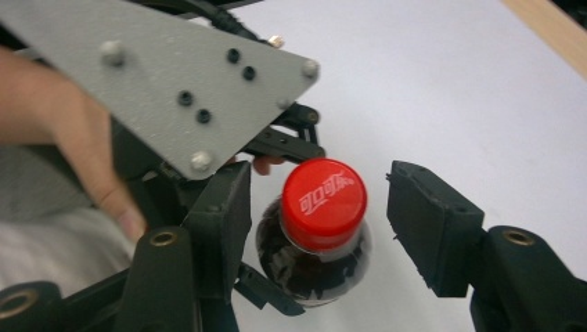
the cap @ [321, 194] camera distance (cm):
8.9
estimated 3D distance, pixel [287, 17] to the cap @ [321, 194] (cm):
42.2
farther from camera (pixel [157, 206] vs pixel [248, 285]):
pixel [248, 285]
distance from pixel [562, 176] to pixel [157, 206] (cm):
40.3
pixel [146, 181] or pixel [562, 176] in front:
pixel [146, 181]
